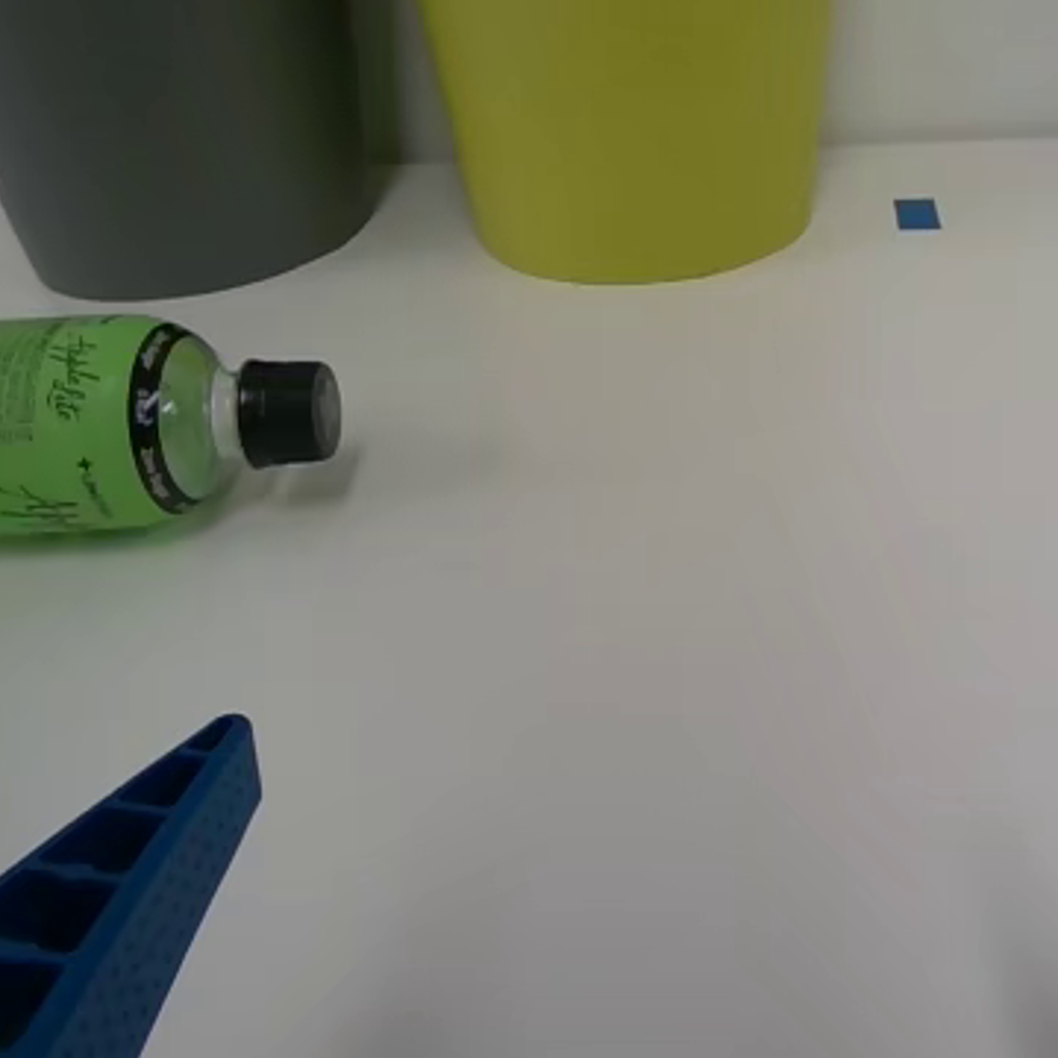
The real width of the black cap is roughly 3.0cm.
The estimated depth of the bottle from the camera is 31.1cm.
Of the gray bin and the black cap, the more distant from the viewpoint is the gray bin.
